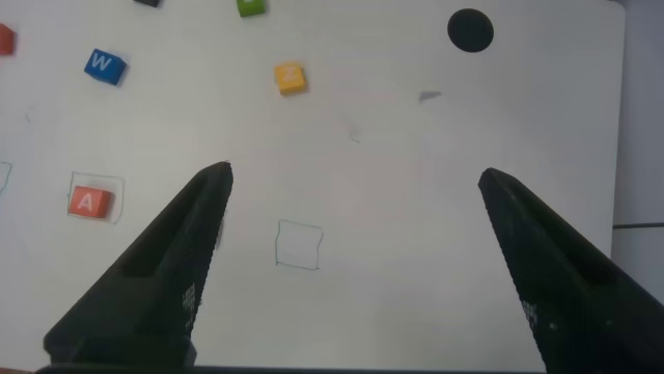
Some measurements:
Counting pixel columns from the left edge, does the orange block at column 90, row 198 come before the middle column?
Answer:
yes
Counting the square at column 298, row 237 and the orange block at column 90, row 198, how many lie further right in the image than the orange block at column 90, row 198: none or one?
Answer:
one
